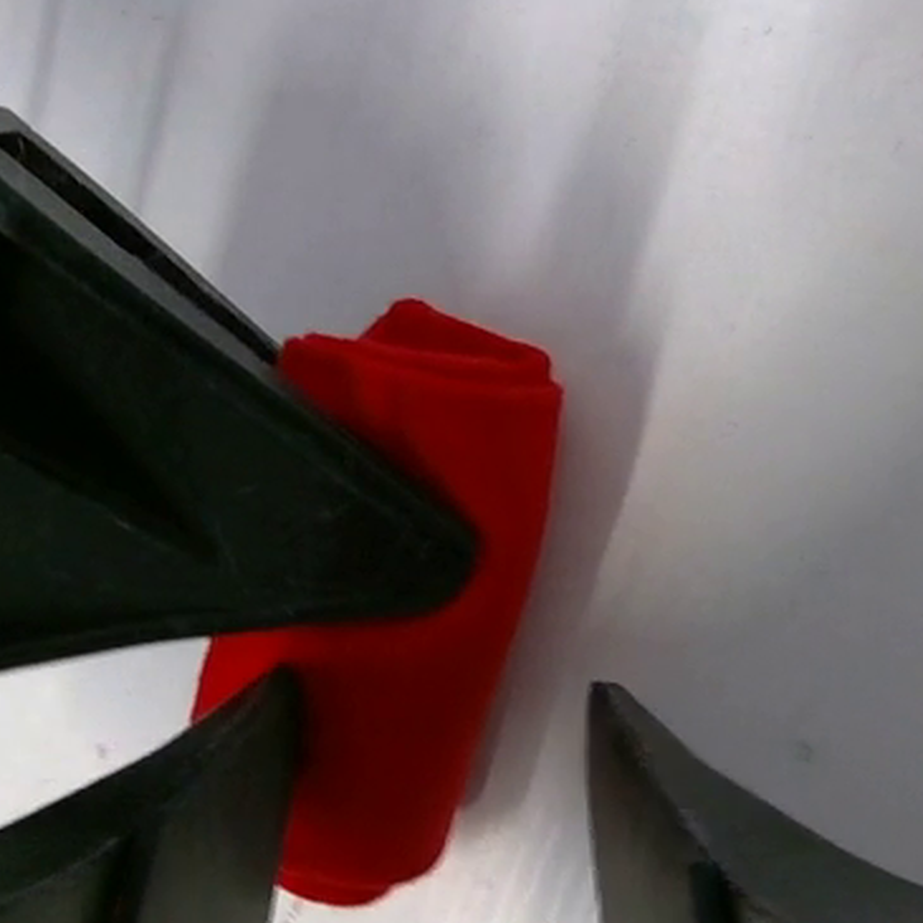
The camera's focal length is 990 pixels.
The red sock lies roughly 2 inches from the fingertips.
